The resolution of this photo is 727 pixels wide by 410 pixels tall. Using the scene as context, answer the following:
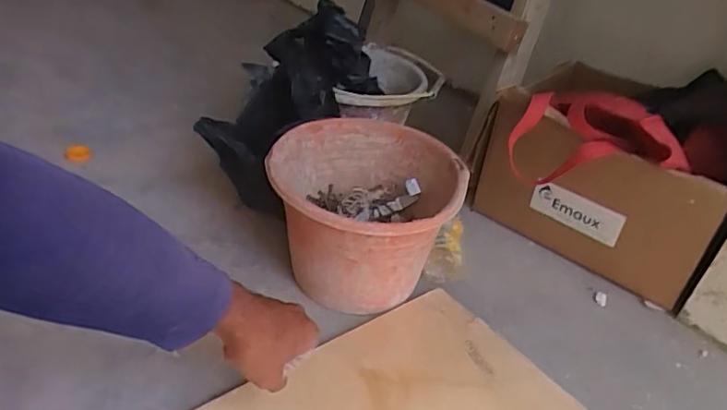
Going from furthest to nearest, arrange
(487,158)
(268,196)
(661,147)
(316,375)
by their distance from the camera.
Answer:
(487,158)
(268,196)
(661,147)
(316,375)

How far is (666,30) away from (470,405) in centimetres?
94.1

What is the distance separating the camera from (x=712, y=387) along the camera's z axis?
2.492 feet

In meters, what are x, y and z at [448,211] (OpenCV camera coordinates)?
(0.104, 0.008, 0.683)

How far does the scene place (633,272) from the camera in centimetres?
88.5

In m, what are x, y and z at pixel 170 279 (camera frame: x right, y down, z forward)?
(-0.139, 0.053, 0.404)

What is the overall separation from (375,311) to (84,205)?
499mm

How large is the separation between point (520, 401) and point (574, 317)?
0.704 ft

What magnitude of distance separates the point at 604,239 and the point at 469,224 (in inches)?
8.56

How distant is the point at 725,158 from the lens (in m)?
0.971

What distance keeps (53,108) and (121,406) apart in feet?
2.968

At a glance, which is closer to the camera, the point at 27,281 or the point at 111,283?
the point at 27,281

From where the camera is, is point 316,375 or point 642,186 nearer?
point 316,375

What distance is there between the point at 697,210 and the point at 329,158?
535mm

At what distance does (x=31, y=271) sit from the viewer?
32.4 cm

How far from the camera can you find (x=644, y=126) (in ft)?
2.578

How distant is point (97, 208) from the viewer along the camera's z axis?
0.354m

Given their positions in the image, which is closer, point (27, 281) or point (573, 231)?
point (27, 281)

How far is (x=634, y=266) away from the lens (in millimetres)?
881

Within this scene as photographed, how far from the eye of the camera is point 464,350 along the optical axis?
745 millimetres

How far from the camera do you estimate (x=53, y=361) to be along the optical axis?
686mm

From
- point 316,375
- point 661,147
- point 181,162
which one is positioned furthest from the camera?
point 181,162

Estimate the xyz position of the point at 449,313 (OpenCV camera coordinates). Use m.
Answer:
(0.124, 0.156, 0.807)
